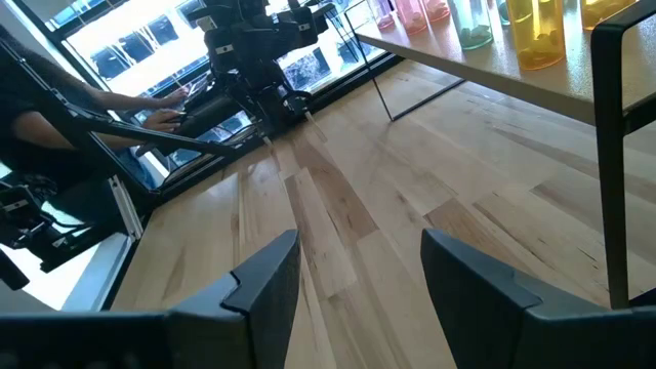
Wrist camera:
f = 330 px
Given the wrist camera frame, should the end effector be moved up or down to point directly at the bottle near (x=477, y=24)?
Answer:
up
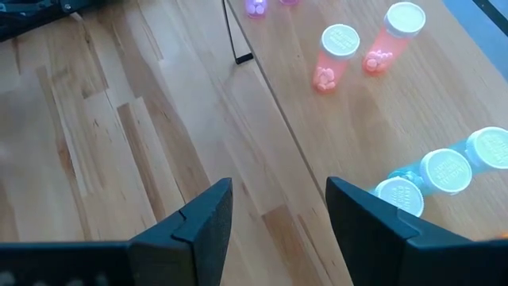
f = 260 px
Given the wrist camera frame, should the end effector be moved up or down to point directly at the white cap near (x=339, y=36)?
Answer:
up
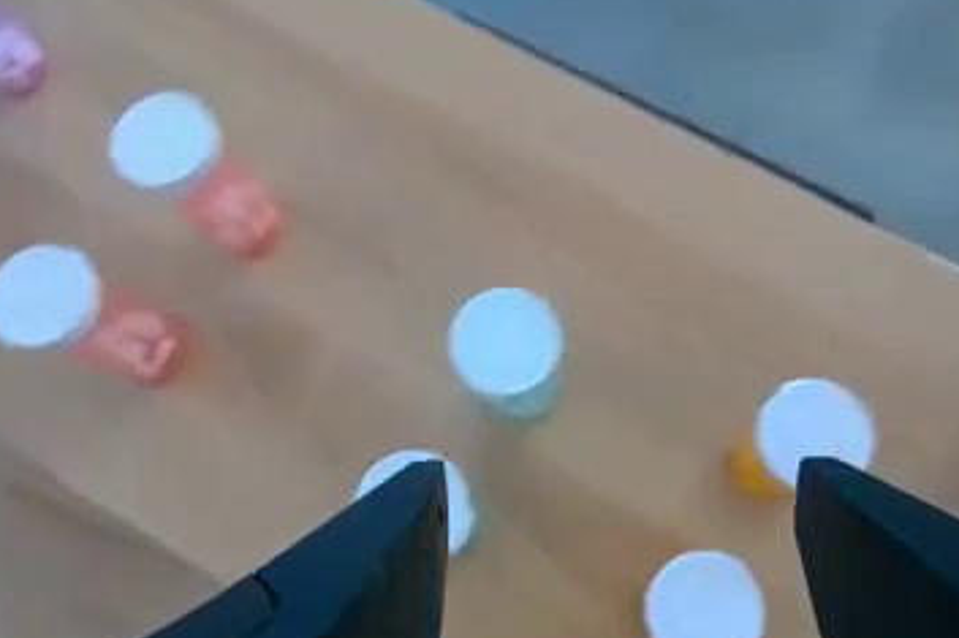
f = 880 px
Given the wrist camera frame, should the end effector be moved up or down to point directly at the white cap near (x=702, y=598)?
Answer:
down
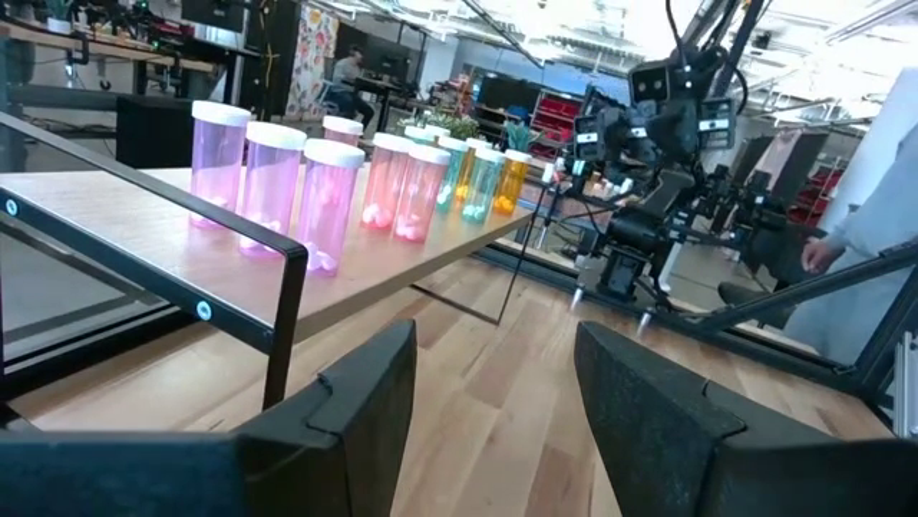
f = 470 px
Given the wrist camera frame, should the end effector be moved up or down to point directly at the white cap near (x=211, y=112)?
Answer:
up
